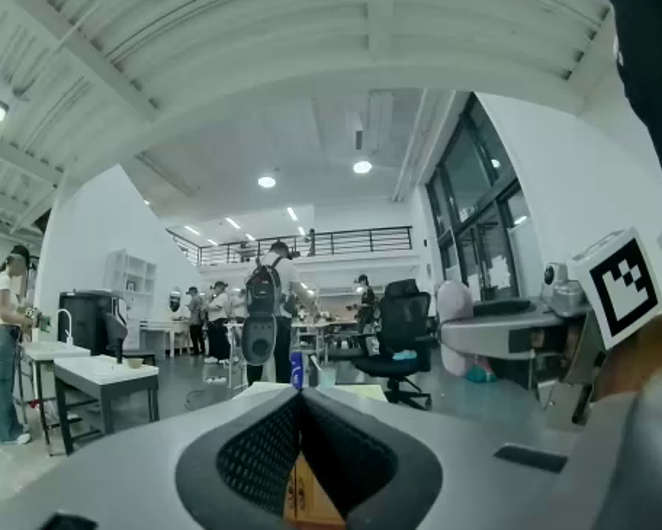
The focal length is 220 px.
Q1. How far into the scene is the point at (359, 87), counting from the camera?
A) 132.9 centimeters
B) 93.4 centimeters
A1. A) 132.9 centimeters

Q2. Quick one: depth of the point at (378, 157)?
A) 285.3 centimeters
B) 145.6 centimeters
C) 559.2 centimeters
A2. C) 559.2 centimeters

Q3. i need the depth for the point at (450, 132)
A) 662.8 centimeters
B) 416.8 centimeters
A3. B) 416.8 centimeters

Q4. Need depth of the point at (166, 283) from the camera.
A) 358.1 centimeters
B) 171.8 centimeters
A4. A) 358.1 centimeters

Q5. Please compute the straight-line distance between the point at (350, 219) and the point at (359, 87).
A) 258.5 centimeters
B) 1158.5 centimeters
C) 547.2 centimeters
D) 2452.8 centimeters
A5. C) 547.2 centimeters

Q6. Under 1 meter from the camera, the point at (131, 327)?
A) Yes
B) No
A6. B) No

